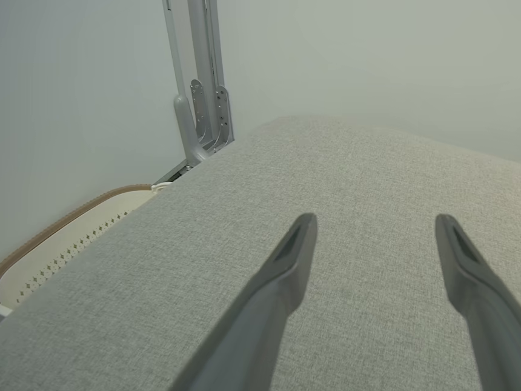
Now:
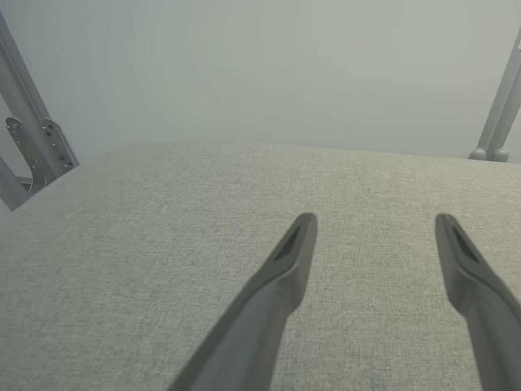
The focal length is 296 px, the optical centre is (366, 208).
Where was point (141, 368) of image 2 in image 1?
[358, 231]
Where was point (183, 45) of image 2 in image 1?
[339, 47]
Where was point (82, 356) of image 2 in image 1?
[323, 218]
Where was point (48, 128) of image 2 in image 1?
[219, 93]
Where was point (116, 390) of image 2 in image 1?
[346, 237]
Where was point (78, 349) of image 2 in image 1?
[319, 214]
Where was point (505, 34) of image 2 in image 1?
out of view
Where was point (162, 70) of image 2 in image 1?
[317, 63]
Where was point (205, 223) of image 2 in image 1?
[378, 168]
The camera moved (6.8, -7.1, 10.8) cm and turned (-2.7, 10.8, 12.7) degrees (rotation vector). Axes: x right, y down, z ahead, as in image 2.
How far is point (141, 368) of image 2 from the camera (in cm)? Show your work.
In image 1: (358, 231)
Lens distortion: too large to triangulate
Depth by eye ≈ 15.3 cm
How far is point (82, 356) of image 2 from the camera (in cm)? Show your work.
In image 1: (323, 218)
Lens distortion: too large to triangulate
Depth by eye ≈ 15.4 cm
